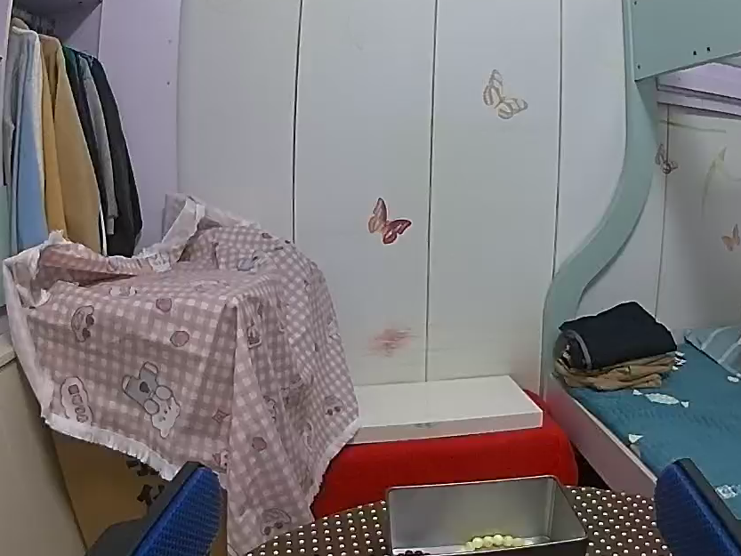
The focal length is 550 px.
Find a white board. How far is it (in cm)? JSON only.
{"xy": [367, 8], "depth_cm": 144.2}
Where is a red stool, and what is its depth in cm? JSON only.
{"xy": [362, 473], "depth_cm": 135.5}
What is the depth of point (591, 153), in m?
1.667
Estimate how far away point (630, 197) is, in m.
1.699
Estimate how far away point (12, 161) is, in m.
0.832
